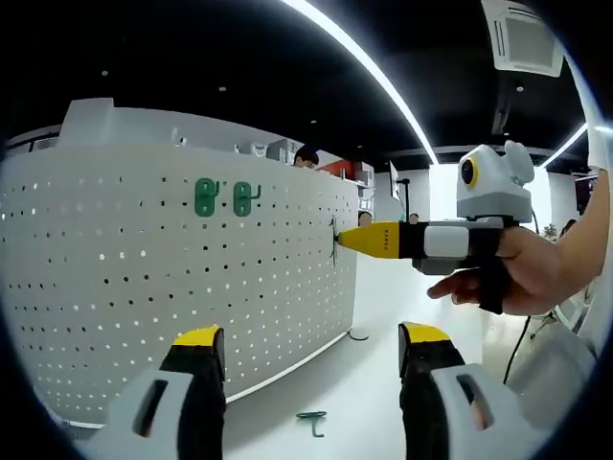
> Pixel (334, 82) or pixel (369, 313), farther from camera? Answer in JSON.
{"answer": "pixel (334, 82)"}
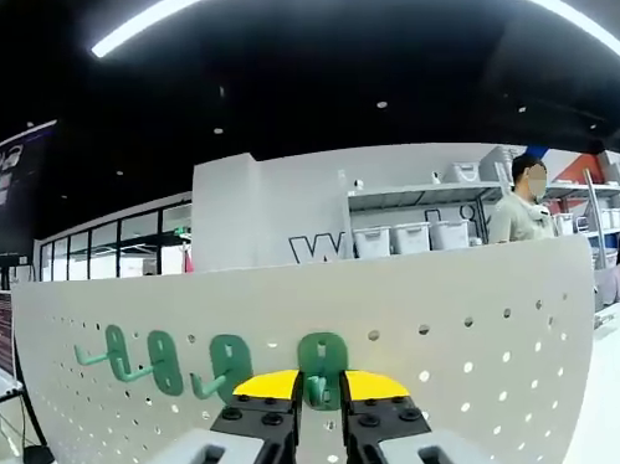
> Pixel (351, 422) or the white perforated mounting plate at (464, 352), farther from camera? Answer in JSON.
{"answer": "white perforated mounting plate at (464, 352)"}
